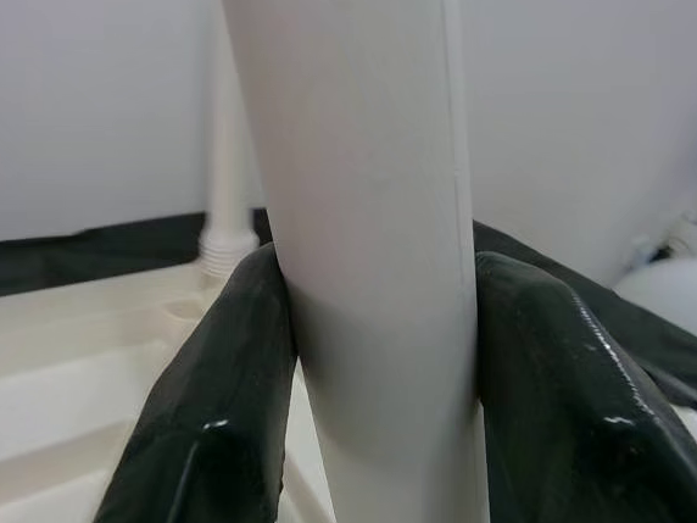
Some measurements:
Q: I need the actual distance from the spot at [275, 98] to the spot at [293, 296], not the on-screen one.
[1] 3.2 centimeters
[2] 6.3 centimeters
A: 1
Q: what is distance of the spot at [293, 296] to the camera
[1] 8.1 centimeters
[2] 3.1 centimeters
[3] 13.0 centimeters
[4] 5.0 centimeters
A: 1
Q: Is the spot at [364, 123] more than 3 centimeters from where the picture was taken?
[1] Yes
[2] No
A: 1
